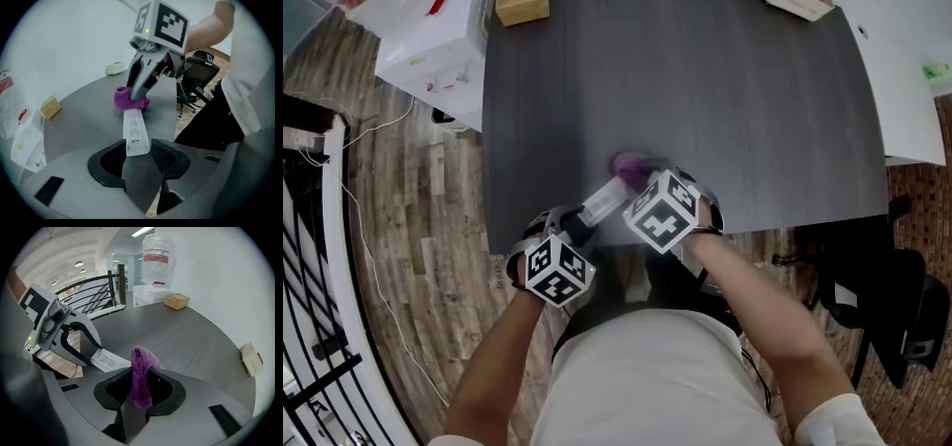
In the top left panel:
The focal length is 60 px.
* **point (118, 119)/the remote seen at (133, 127) closer to camera:** The remote seen at (133, 127)
* **point (112, 134) distance from viewpoint:** 14.1cm
* **distance camera to point (159, 108):** 20.2cm
* **camera depth of point (104, 123):** 16.8cm
* **point (104, 123) distance from the remote seen at (133, 127):** 9.7cm
* **viewer distance to point (192, 95):** 88.6cm
